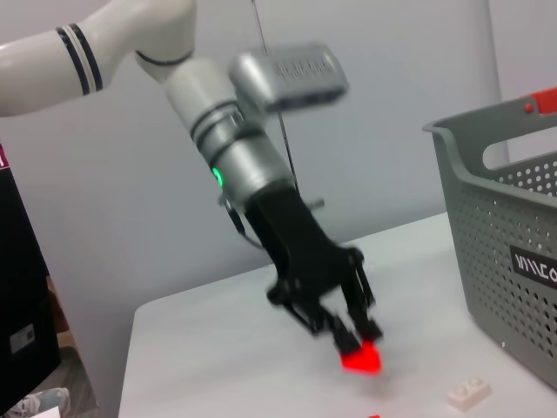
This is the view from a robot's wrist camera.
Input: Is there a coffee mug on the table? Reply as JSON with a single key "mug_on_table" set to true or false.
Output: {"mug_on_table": false}
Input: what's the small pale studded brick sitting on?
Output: the white table
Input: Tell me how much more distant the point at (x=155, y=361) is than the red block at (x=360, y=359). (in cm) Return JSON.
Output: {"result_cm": 18.6}
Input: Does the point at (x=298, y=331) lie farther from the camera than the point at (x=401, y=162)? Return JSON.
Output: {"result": false}
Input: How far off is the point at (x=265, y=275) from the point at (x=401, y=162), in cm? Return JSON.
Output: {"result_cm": 29.2}
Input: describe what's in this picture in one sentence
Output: A white robot arm with a black gripper holds a red object over a white table, with a grey perforated basket and a small pale studded brick nearby.
